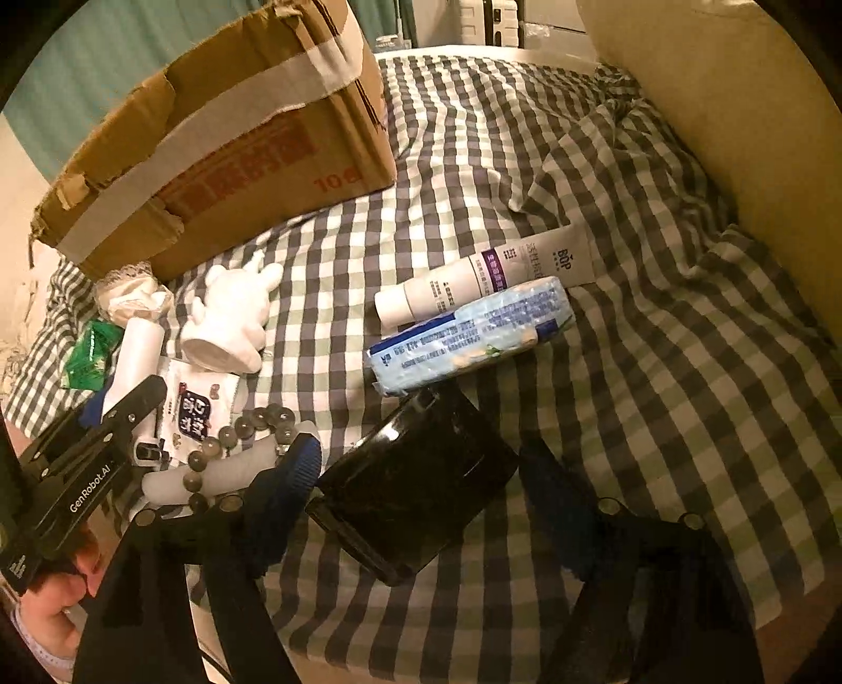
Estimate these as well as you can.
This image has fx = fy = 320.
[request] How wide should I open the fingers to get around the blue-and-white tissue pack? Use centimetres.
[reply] About 2.0 cm.
